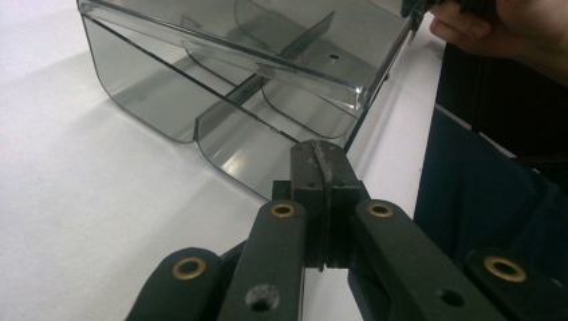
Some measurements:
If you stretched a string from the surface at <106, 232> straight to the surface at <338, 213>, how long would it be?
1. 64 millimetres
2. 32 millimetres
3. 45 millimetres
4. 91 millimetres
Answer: 4
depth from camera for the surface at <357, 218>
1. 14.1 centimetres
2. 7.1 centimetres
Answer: 2
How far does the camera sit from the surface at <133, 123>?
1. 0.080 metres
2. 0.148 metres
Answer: 2
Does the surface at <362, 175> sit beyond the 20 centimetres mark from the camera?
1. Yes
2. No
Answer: 2
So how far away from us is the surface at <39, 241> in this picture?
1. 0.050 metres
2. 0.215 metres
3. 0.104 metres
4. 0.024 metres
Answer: 3
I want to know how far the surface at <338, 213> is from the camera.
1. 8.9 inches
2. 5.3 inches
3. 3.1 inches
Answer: 3
